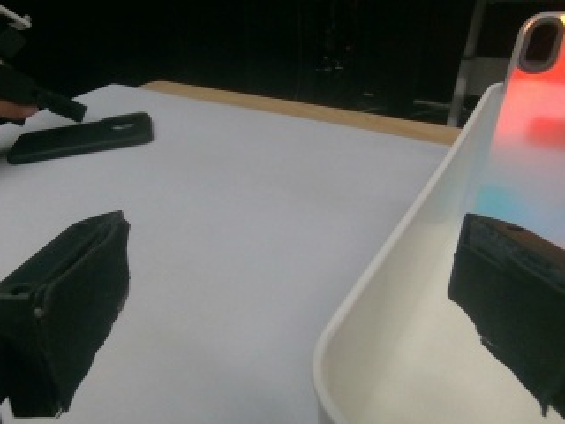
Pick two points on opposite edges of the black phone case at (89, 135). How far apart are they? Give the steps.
Physical size: about 16.1 cm
Endpoints: (11, 149), (150, 126)
Apparent size = sqrt((150 - 11)^2 + (149 - 126)^2) = 141 px
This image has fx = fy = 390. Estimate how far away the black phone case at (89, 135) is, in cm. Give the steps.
Depth = focal length * physical size / apparent size = 390 * 16.1 / 141 = 44.5 cm
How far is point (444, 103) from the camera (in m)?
1.815
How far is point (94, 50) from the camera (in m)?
1.280
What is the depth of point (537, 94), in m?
0.247
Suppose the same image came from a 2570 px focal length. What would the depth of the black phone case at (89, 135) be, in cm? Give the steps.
Depth = focal length * physical size / apparent size = 2570 * 16.1 / 141 = 293.5 cm
